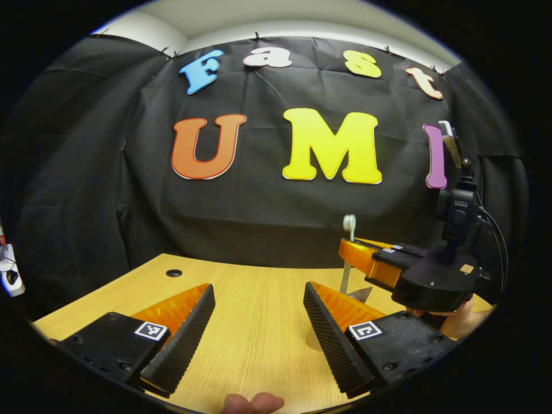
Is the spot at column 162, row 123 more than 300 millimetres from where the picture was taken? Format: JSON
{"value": true}
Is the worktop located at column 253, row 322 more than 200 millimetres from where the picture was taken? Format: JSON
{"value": true}
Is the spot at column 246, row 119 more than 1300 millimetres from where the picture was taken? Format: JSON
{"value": false}
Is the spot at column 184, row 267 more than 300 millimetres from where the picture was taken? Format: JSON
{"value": true}
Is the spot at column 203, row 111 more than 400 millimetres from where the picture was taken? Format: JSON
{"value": true}
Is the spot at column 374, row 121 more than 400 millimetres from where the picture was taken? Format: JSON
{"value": true}
